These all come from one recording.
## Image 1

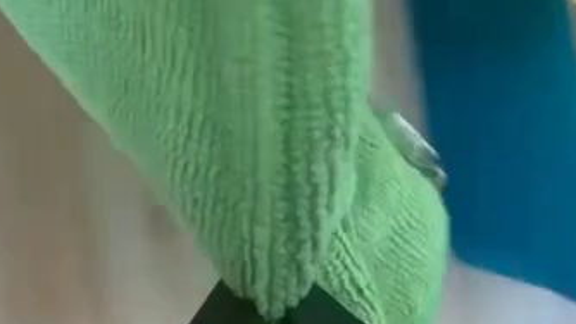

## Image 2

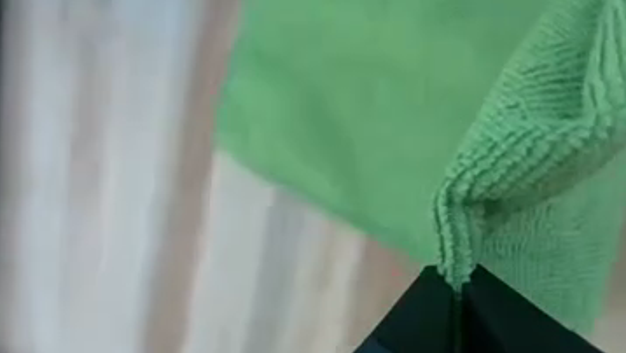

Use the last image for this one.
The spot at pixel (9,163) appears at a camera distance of 17.2 inches.
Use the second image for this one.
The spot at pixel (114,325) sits 14.4 inches from the camera.
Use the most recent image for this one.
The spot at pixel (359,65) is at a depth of 9.0 inches.
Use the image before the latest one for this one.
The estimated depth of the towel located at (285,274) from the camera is 3.7 inches.
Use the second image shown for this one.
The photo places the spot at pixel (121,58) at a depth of 13.2 inches.
